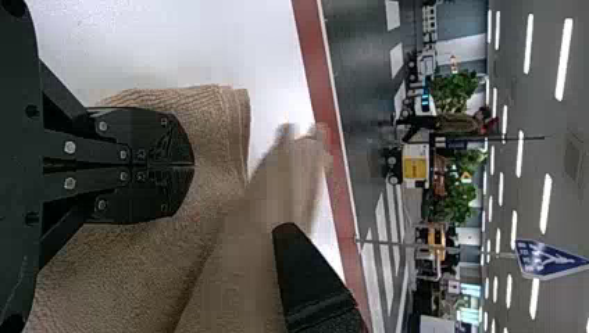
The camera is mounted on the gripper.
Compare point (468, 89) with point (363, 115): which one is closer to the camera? point (363, 115)
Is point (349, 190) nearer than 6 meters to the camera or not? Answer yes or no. yes
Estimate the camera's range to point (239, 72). 0.28 meters
